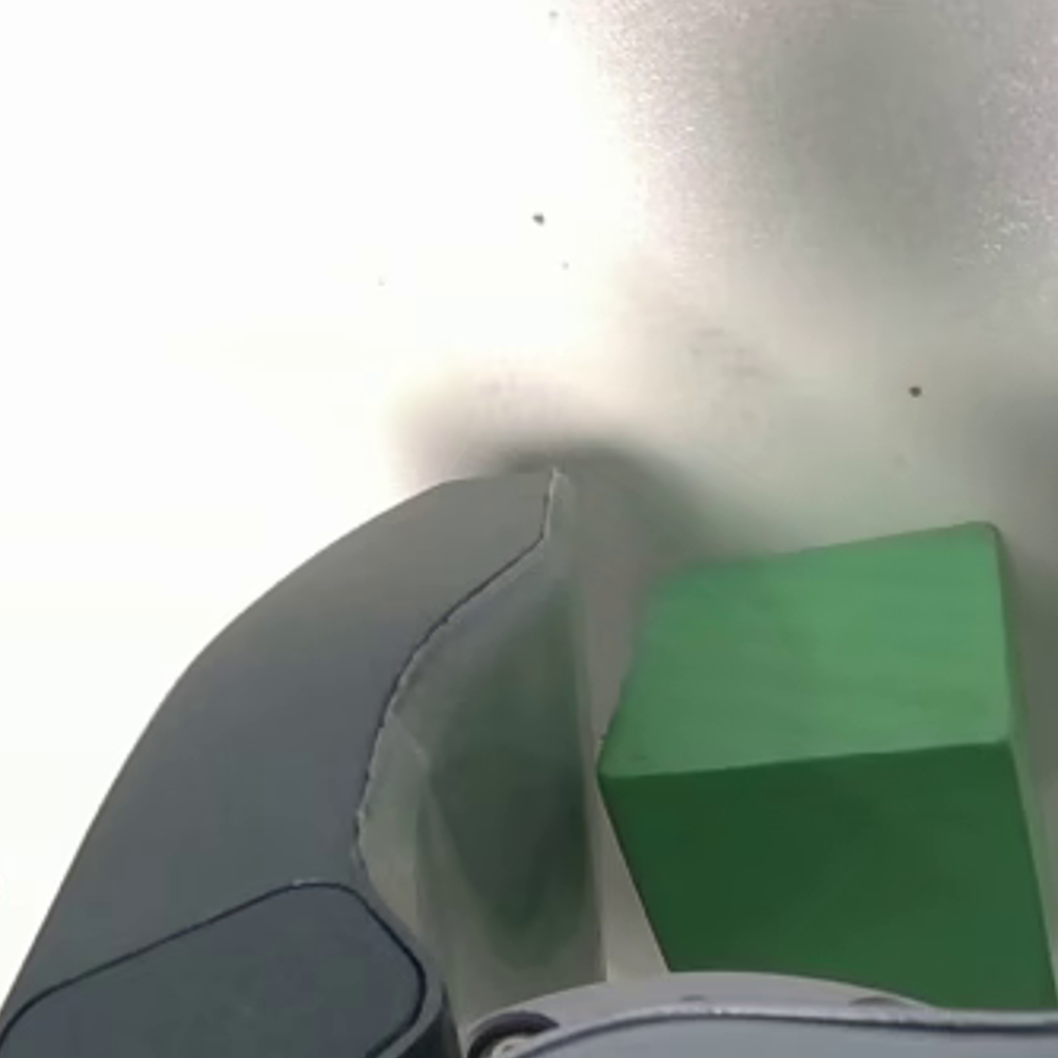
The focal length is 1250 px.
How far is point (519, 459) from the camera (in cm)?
15.0
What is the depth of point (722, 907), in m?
0.126
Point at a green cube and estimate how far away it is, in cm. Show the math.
Location: (824, 779)
Endpoints: (611, 816), (1024, 764)
Apparent size = sqrt((1024 - 611)^2 + (816 - 764)^2) = 416 px
True size: about 3.9 cm
Distance = focal length * true size / apparent size = 1250 * 3.9 / 416 = 11.7 cm
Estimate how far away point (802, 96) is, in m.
0.121
